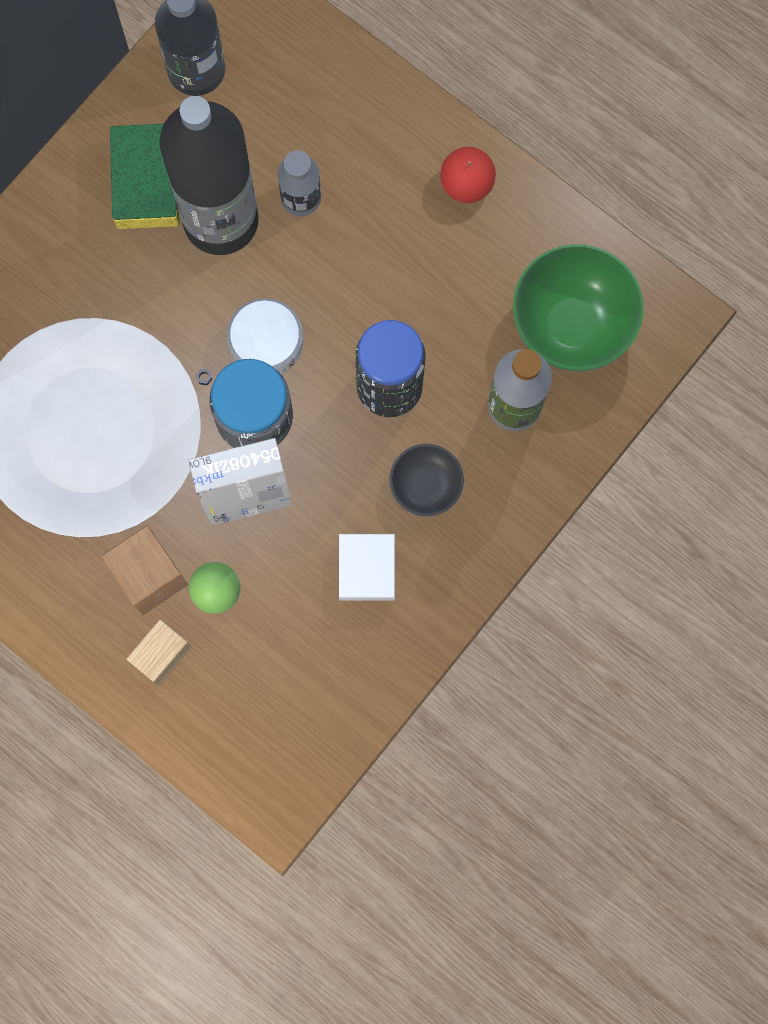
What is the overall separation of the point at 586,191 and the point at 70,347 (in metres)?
1.21

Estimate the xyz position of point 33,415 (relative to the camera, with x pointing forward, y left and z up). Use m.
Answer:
(2.081, 0.396, 0.109)

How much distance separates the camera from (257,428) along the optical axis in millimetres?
1983

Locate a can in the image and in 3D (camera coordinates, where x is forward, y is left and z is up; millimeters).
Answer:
(266, 333), at (2068, 132, 201)

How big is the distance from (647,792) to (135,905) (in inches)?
31.61

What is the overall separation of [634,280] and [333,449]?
38.6cm

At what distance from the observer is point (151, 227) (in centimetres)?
212.6

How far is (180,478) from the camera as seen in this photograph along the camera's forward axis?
2051 mm

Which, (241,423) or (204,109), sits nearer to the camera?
(204,109)

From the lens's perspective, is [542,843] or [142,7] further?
[142,7]

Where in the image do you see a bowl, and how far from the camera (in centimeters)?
(578,307), 210.8 centimeters

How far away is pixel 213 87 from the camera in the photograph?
7.068 ft

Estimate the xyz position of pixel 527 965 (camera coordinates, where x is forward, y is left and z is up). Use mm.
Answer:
(2788, -217, -687)

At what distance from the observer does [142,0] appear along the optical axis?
308.6cm

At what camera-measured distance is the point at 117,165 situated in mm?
2103

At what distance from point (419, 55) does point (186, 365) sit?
46.25 inches

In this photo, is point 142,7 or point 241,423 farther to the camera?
point 142,7

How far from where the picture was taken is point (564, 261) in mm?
2086

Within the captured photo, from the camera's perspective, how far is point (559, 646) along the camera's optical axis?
2.88 metres
